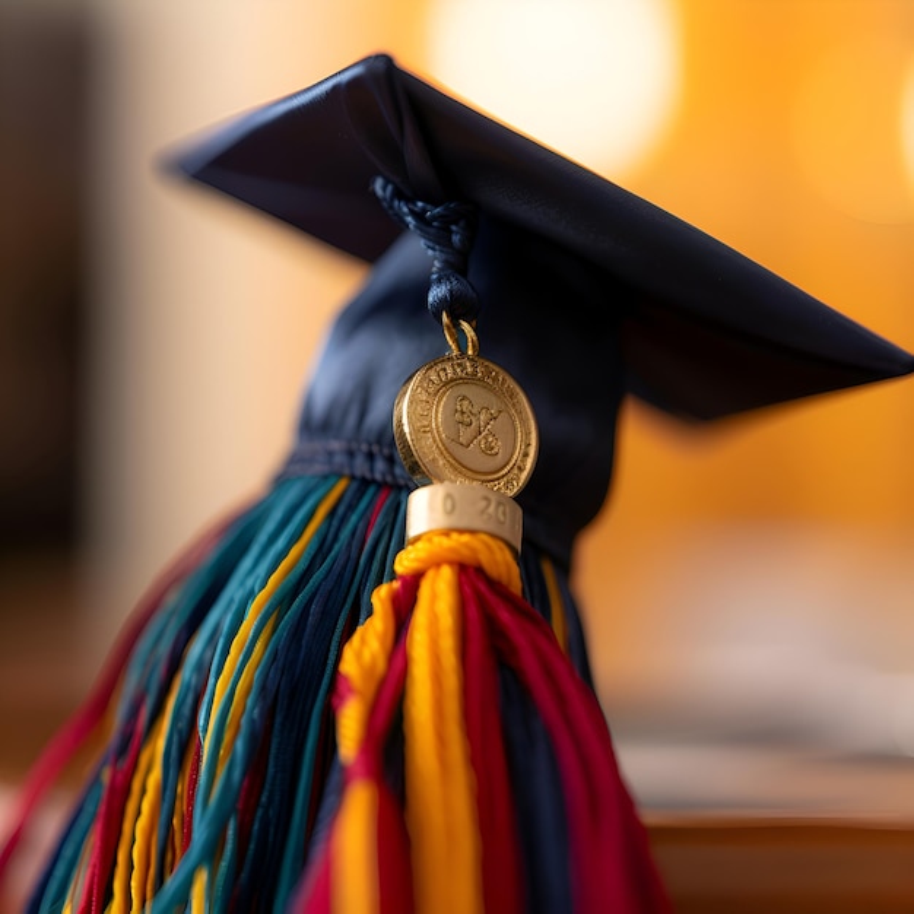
how wide would u say the gold medal located at column 466, row 422 is

Around 20 mm.

Give your best guess for how wide the colorful tassel located at column 472, row 757 is.

Around 35 mm.

In the real world, how wide is the navy blue thread located at column 440, row 246?

Around 8 mm.

Where along the depth axis is the gold medal located at column 466, row 422, counting from the camera?

Around 222 mm.

